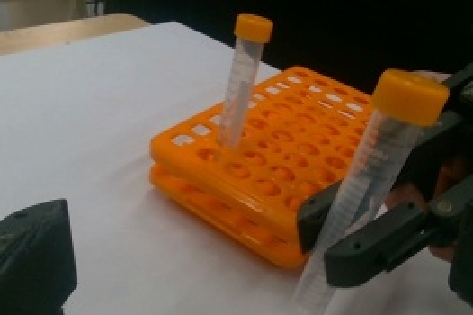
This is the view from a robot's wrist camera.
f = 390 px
Tell me how wide the orange cap at (410, 96) is.
about 2.0 cm

Estimate the distance that separates the orange-capped tube at (254, 27) and the orange rack at (243, 186).
about 9.2 cm

